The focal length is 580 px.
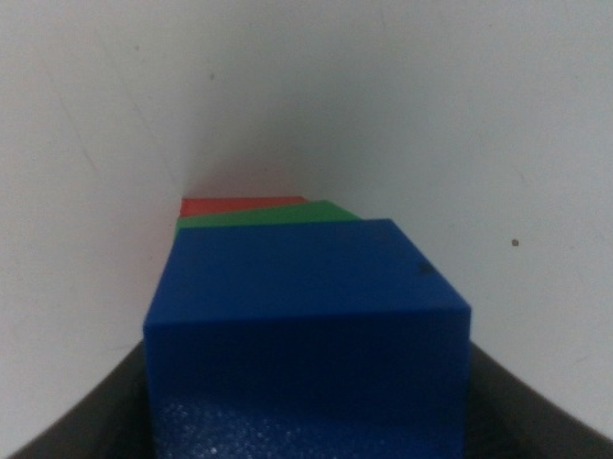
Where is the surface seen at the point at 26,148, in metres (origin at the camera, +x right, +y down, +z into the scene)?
(-0.107, -0.031, 0.217)

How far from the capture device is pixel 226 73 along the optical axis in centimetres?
22.8

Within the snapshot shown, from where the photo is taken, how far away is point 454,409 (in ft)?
0.336

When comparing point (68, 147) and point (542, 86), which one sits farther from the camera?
point (542, 86)

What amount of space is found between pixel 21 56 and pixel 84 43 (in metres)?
0.024

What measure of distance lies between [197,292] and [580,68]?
21.9cm

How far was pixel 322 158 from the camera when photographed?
0.793 feet

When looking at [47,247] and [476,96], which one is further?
[476,96]

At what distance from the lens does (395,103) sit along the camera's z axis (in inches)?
9.60

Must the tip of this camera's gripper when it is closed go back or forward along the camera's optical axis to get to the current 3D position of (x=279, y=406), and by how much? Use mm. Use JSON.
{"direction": "back", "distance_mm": 19}

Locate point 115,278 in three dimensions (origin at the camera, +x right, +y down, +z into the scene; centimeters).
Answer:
(-7.7, 2.0, 23.2)

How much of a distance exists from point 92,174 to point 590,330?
0.236 metres

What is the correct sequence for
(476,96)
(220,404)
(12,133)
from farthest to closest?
(476,96), (12,133), (220,404)

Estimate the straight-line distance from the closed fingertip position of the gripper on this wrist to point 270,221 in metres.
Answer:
0.095

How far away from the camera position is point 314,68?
235 mm

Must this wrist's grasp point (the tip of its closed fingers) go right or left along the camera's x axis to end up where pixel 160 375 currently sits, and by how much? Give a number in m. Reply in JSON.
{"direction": "left", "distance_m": 0.023}

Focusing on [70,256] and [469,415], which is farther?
[70,256]

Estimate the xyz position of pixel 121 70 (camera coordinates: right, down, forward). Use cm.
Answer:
(-7.1, -6.1, 22.0)

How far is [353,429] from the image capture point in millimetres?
104

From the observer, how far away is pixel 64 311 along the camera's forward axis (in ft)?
0.757

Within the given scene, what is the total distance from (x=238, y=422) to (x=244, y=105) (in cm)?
15.7

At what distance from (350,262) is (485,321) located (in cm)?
15.8

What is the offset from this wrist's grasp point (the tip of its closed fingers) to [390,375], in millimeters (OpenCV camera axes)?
(16, -5, -16)

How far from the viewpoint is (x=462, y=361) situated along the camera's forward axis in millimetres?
101

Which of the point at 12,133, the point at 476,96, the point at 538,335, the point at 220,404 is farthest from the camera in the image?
the point at 538,335

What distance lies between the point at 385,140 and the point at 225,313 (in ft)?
0.529

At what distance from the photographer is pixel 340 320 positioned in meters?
0.101
